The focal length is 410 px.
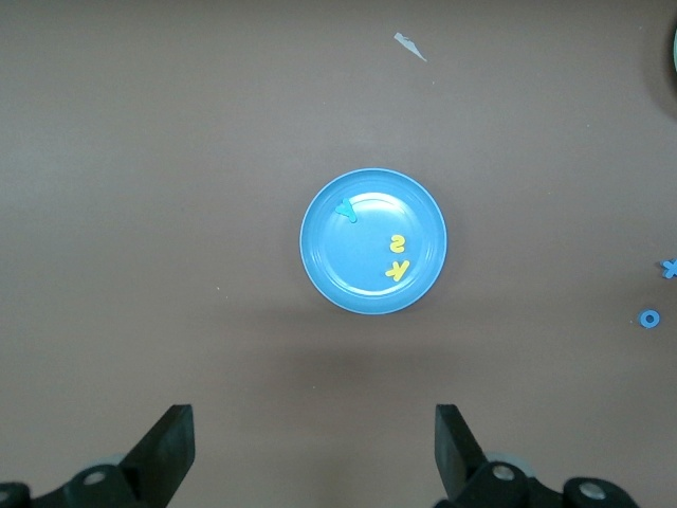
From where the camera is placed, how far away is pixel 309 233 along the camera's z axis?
56.4 centimetres

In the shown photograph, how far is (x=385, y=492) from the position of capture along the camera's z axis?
2.006ft

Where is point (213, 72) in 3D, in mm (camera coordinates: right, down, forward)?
(-178, -258, 565)

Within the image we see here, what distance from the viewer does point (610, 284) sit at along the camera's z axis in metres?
0.559

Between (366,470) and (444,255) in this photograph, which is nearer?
(444,255)

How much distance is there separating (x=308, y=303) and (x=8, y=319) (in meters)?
0.464

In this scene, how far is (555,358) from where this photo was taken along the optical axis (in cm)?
57.5

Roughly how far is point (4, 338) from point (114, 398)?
0.636 ft

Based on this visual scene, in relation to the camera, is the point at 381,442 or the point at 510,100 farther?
the point at 381,442

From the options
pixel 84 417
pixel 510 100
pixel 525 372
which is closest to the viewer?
pixel 510 100

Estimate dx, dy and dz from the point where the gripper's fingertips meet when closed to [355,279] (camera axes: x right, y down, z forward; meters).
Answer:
(0.030, -0.033, 0.411)

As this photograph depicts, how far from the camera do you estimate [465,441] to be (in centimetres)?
12.1

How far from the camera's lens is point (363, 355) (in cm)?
59.2

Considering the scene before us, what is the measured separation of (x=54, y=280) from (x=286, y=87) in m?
0.450

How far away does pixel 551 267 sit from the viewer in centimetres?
56.2

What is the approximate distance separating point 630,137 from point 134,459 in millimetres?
650

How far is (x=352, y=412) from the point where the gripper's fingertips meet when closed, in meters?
0.468

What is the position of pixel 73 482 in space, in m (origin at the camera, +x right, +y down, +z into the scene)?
(-0.068, 0.057, 0.103)

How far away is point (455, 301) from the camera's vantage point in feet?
1.890

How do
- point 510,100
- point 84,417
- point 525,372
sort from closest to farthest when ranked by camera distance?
point 510,100 < point 525,372 < point 84,417

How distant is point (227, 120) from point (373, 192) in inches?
8.96

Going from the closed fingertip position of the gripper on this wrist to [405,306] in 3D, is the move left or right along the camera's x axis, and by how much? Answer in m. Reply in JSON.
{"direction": "right", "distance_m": 0.097}

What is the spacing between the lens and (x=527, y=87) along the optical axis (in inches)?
21.27

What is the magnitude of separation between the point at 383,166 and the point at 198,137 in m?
0.264

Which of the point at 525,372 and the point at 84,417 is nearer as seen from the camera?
the point at 525,372

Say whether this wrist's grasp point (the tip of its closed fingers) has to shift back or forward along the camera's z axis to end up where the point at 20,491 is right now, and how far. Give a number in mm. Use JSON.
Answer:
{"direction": "back", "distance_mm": 67}

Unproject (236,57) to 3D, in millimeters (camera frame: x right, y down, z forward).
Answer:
(-145, -277, 561)
